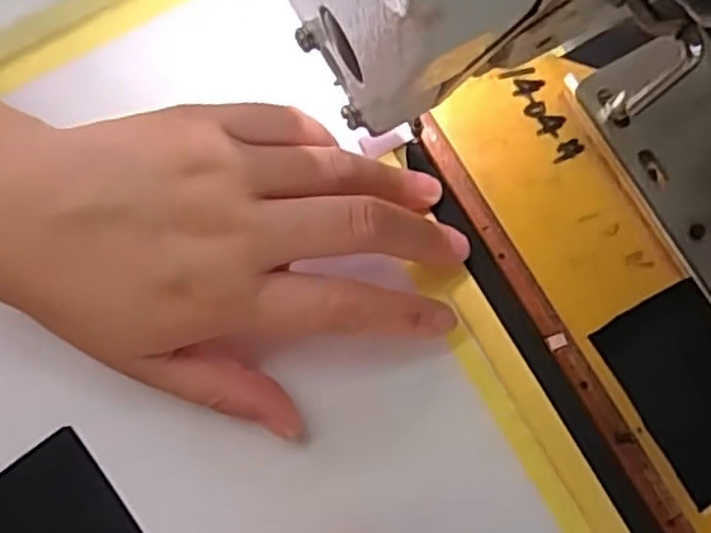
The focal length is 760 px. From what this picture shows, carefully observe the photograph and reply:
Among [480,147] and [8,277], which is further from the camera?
[480,147]

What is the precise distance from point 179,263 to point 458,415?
107mm

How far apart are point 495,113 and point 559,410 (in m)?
0.11

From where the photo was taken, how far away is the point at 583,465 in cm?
25.5

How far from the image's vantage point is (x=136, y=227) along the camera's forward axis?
22.4 centimetres

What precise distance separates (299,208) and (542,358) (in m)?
0.10

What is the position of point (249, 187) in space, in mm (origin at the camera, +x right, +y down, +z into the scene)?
(-32, -24, 228)

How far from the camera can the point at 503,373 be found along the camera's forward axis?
0.27 metres

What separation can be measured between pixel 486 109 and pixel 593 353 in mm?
93

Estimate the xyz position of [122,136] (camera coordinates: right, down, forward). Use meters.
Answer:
(-0.071, -0.040, 0.232)

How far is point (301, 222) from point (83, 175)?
0.219ft

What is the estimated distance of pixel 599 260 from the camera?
26.5 cm

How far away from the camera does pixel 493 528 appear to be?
25.1cm

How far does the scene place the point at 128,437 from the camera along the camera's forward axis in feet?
0.85

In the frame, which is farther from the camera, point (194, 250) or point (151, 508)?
point (151, 508)

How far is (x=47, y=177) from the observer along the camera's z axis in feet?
0.74

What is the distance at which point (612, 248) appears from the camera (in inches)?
10.44

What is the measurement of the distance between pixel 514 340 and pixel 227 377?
0.327ft

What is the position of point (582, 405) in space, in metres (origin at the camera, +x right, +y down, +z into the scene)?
(0.077, 0.047, 0.259)

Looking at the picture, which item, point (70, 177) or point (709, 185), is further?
point (709, 185)

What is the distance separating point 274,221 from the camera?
229mm
